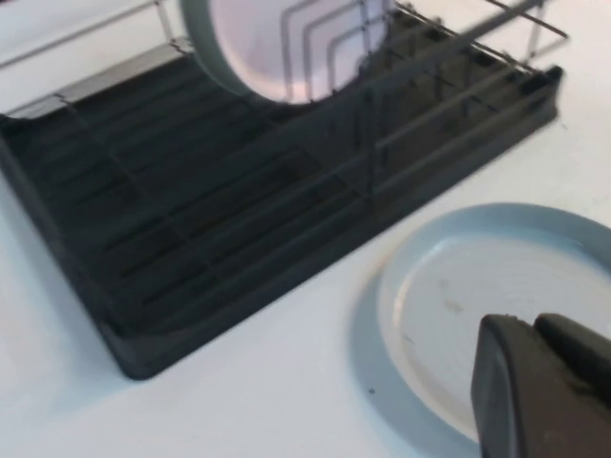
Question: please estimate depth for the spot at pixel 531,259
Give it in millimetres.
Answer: Approximately 390 millimeters.

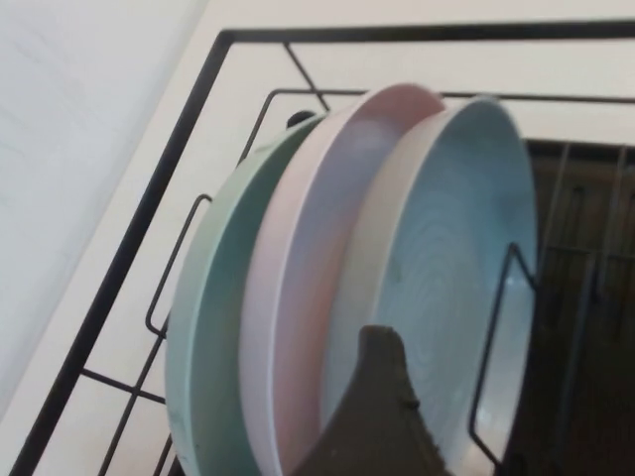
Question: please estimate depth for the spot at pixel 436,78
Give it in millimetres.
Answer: Approximately 481 millimeters.

